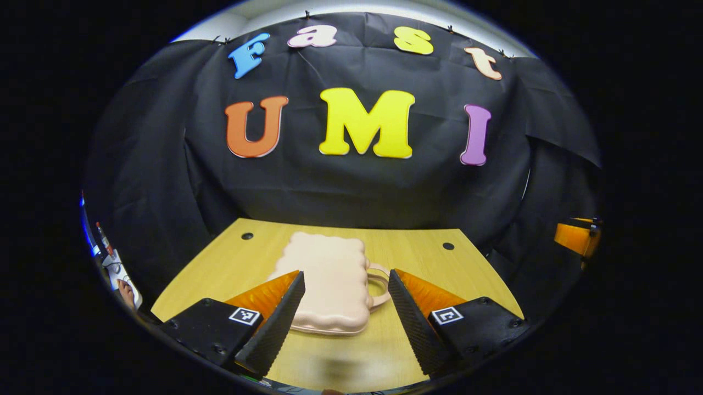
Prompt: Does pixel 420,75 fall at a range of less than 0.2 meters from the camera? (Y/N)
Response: N.

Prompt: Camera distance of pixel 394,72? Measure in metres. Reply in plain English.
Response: Pixel 394,72 lies at roughly 0.476 meters from the camera.

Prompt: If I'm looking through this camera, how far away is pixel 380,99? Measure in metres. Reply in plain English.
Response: The image puts pixel 380,99 at a depth of 0.521 meters.

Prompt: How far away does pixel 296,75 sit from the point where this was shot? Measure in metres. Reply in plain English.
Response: Pixel 296,75 is at a depth of 0.490 meters.

